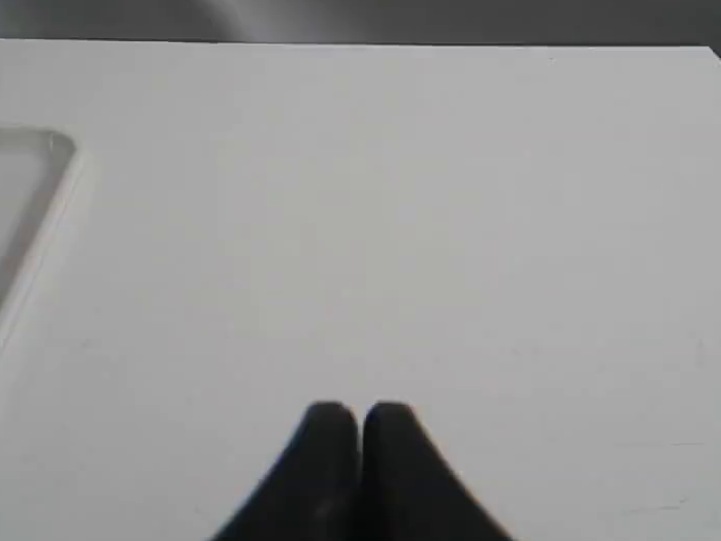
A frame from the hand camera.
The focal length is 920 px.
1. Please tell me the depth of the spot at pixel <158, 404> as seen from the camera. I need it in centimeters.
35.7 cm.
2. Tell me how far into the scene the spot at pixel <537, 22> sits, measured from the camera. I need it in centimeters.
87.0 cm.
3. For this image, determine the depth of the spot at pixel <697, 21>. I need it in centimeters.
89.2 cm.
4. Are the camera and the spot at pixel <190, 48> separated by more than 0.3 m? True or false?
True.
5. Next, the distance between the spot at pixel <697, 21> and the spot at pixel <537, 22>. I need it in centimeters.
15.8 cm.
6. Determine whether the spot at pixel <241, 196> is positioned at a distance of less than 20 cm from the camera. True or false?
False.
